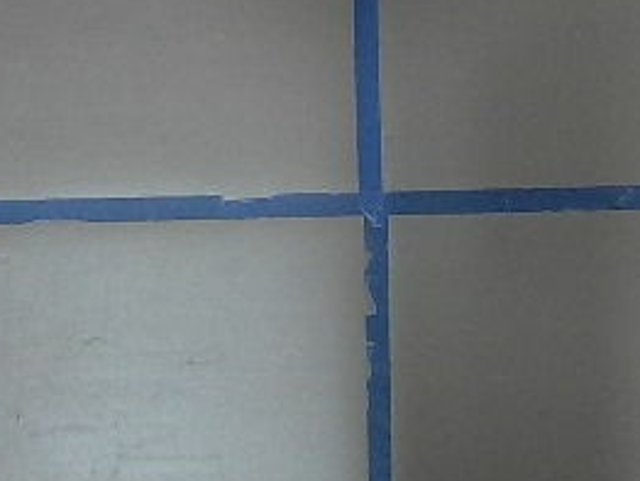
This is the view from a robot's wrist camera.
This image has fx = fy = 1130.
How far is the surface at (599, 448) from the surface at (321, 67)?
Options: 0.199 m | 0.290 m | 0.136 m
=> 0.199 m
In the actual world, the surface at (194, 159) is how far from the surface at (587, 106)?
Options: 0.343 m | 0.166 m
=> 0.166 m
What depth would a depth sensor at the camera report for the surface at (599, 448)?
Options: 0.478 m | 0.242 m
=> 0.478 m
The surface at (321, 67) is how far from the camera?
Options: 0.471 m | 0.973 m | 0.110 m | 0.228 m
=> 0.471 m
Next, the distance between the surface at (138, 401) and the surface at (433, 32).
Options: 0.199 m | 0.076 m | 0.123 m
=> 0.199 m
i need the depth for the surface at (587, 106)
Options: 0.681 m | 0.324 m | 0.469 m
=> 0.469 m
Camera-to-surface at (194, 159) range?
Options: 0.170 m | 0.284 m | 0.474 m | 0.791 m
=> 0.474 m
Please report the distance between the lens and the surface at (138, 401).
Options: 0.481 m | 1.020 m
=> 0.481 m
